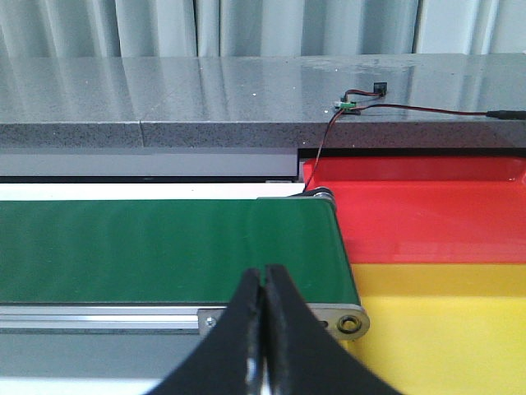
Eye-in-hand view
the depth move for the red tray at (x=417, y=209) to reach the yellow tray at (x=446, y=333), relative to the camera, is closer
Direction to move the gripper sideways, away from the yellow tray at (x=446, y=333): left.
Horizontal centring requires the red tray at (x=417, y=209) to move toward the left.
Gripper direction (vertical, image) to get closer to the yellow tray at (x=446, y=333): down.
